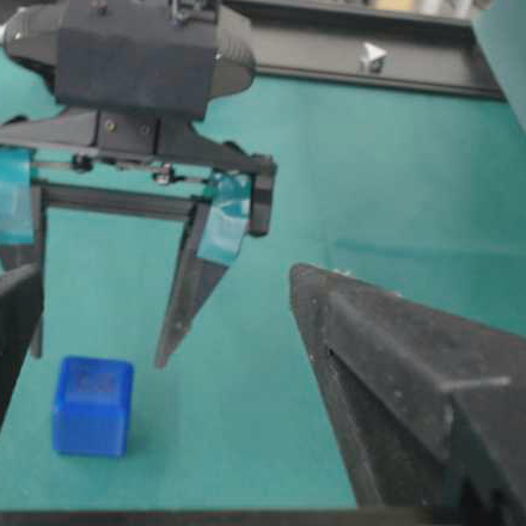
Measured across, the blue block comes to 39 millimetres.
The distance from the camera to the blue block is 392 millimetres.
